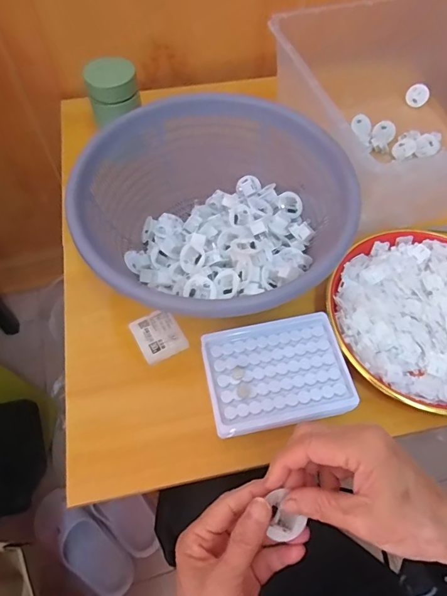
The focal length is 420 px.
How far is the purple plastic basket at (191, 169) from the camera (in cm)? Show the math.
Edges: (64, 204), (361, 204)
Physical size ≈ 32.9 cm
Size in pixels = 361 - 64 = 297 px
Distance from the camera = focal length × physical size / size in pixels = 420 × 32.9 / 297 = 46.5 cm
